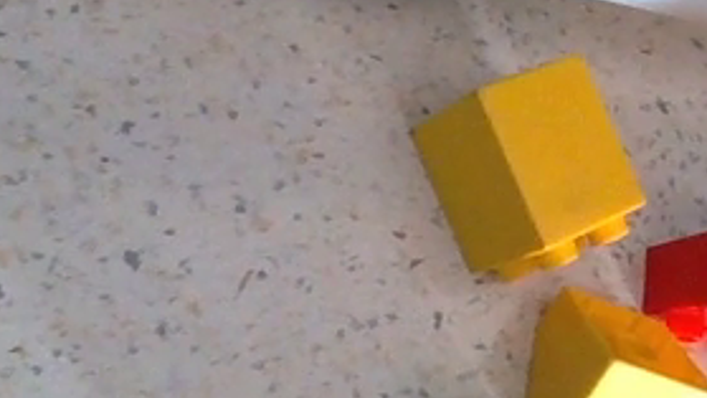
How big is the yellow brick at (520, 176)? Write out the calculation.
Physical size ≈ 4.4 cm
Opposite edges: (443, 210), (618, 134)
Apparent size = √((618 - 443)² + (210 - 134)²) = 191 px
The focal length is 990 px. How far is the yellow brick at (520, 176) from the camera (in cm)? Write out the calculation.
Depth = focal length · physical size / apparent size = 990 · 4.4 / 191 = 22.8 cm
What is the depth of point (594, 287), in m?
0.25
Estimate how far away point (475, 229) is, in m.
0.23
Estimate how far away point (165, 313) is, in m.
0.21
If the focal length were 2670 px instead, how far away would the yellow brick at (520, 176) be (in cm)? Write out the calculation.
Depth = focal length · physical size / apparent size = 2670 · 4.4 / 191 = 61.5 cm
